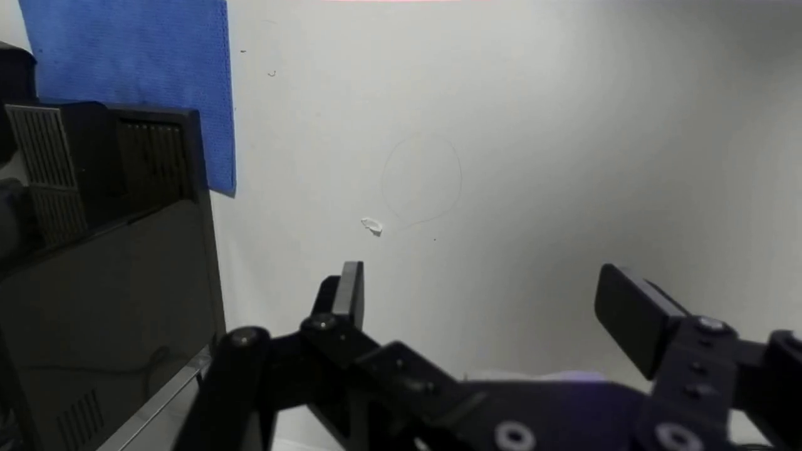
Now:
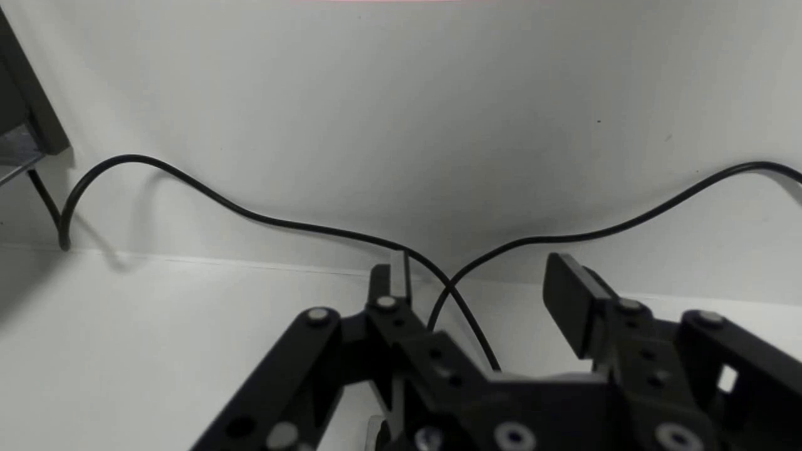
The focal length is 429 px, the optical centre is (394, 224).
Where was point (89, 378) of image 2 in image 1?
out of view
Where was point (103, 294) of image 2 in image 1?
out of view
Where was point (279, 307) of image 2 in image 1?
out of view
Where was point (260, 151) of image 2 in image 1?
hidden
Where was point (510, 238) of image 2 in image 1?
out of view
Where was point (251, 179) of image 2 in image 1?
hidden
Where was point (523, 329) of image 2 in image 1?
out of view
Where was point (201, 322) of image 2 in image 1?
out of view
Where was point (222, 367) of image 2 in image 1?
out of view
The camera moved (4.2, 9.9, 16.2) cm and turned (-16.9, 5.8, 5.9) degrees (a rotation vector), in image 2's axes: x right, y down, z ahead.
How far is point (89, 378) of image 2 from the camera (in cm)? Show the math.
In image 1: out of view, so can't triangulate
Estimated depth ~ 38.4 cm
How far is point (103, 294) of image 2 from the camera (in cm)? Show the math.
In image 1: out of view, so can't triangulate
Estimated depth ~ 46.1 cm
